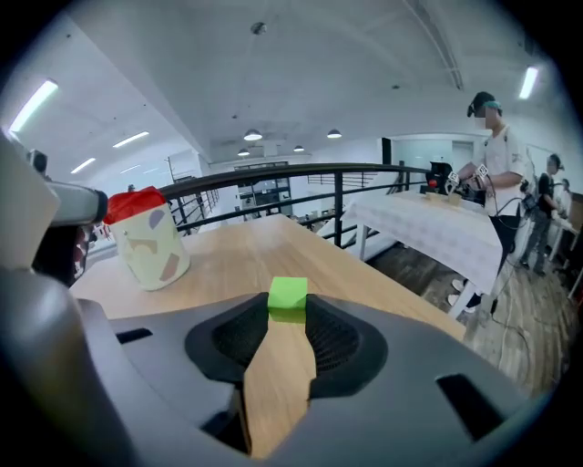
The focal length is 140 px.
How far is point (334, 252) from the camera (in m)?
0.367
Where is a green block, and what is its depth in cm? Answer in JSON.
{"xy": [289, 298], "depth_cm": 9.5}
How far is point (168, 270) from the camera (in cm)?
28.8
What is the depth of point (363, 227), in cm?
85.1
